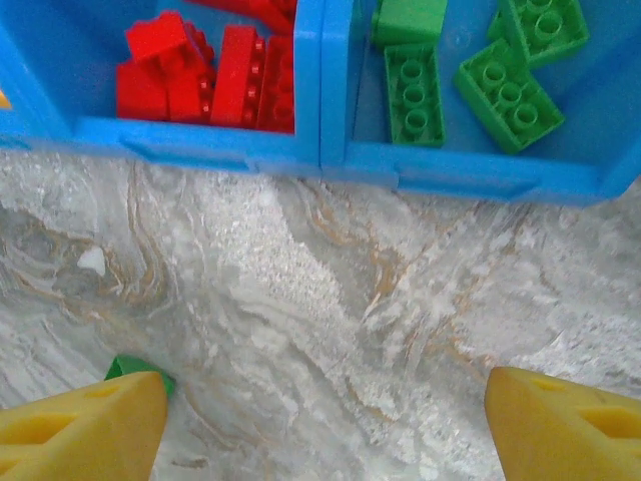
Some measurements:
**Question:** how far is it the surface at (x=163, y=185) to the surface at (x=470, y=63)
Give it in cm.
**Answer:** about 21.5cm

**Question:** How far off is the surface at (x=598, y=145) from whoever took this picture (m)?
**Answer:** about 0.197m

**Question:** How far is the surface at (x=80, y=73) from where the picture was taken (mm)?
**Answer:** about 219mm

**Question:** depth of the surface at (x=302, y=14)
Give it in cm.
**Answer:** about 15.6cm

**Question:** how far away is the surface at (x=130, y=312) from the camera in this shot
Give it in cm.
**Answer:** about 26.1cm

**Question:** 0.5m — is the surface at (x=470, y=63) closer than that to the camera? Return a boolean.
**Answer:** true

